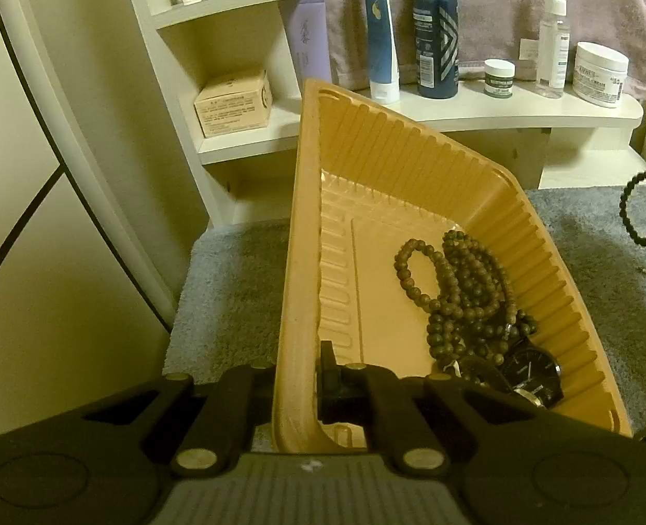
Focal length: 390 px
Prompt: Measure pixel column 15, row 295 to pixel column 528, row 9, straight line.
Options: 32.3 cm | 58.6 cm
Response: 58.6 cm

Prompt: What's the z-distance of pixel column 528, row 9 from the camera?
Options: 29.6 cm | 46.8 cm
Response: 29.6 cm

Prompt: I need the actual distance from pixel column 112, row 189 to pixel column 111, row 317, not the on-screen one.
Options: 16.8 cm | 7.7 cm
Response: 16.8 cm

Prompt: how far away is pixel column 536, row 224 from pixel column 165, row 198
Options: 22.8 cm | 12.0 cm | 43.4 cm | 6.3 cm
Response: 43.4 cm

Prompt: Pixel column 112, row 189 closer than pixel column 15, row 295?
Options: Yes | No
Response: No

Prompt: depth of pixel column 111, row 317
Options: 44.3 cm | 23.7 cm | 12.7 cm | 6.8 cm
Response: 44.3 cm

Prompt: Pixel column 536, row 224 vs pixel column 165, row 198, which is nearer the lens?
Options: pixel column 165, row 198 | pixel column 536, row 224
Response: pixel column 536, row 224

